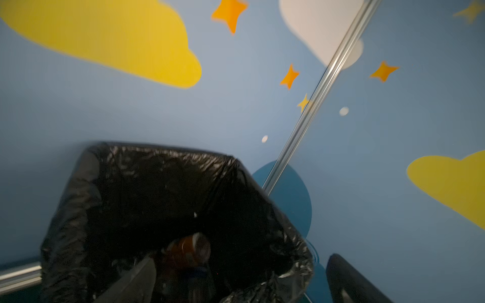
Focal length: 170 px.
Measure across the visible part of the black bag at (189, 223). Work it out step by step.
Physical size ≈ 30.2 cm
Opposite edges: (51, 223), (290, 223)
Apparent size = 290 - 51 = 239 px
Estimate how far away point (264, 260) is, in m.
0.31
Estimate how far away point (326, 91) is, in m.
0.59
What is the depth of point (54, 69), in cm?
22.2
